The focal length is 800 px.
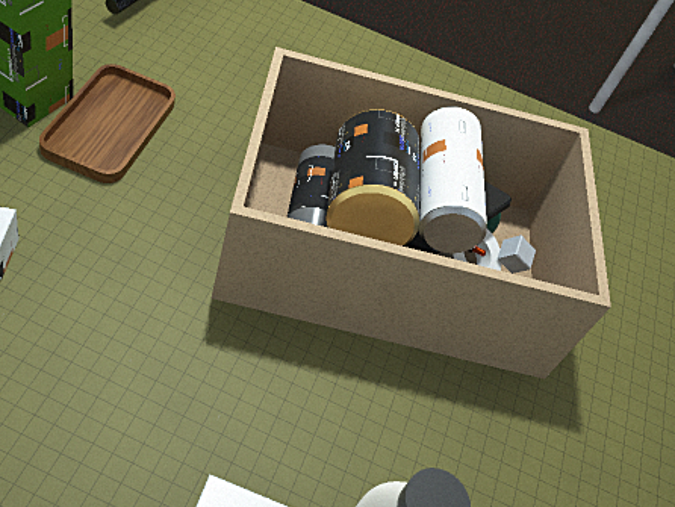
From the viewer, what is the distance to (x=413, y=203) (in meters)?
0.626

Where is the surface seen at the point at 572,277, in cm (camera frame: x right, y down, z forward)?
(19.8, 1.9, 69.0)

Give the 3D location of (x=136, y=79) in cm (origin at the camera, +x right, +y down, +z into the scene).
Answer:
(-20.6, -17.9, 80.8)

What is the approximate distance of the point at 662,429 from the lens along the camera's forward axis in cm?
72.3

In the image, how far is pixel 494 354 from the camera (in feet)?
2.308

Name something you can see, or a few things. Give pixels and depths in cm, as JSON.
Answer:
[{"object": "cube", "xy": [516, 255], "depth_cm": 72.3}, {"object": "tray", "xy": [108, 123], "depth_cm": 77.1}, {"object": "can", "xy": [451, 180], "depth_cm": 63.9}]

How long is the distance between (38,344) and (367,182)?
0.936 feet

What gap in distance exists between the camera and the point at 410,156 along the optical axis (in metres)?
0.661

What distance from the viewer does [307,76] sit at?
72.9 cm

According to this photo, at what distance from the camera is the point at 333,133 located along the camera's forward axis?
78.3 centimetres

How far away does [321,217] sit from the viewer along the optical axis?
700 mm

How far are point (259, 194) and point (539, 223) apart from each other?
276 mm

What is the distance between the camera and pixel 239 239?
62.0 centimetres
